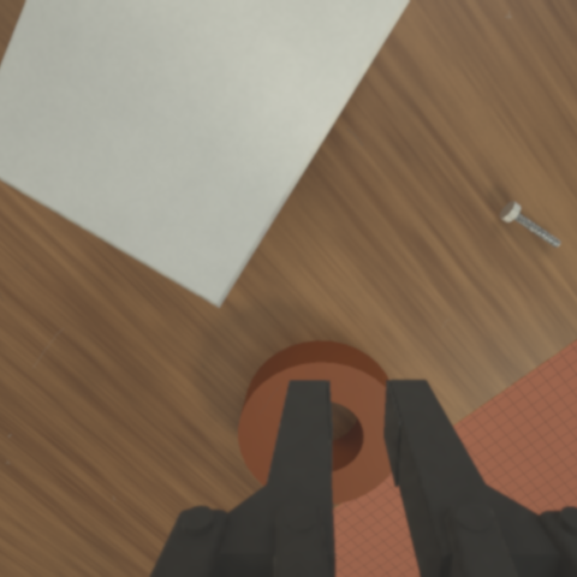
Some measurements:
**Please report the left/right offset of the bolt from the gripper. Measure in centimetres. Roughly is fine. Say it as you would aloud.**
Right by six centimetres

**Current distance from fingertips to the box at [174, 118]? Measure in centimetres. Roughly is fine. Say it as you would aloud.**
Eight centimetres

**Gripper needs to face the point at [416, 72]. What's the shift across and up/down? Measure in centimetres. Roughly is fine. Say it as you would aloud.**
Right by two centimetres; up by eight centimetres

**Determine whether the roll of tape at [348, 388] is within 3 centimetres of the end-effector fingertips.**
No

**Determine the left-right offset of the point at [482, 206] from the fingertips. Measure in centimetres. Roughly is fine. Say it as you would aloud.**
Right by five centimetres

